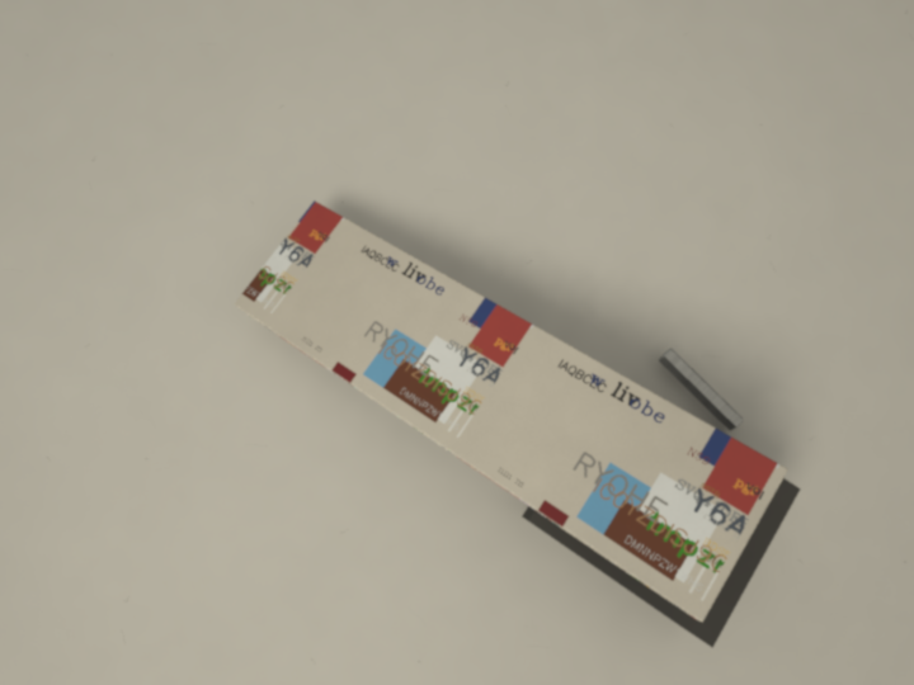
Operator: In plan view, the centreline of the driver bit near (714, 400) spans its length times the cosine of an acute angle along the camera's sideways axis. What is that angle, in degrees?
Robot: 47
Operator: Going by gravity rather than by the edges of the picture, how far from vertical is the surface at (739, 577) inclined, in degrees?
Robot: 90
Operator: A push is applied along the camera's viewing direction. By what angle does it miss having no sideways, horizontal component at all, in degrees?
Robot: 13
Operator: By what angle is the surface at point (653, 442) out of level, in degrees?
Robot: 12
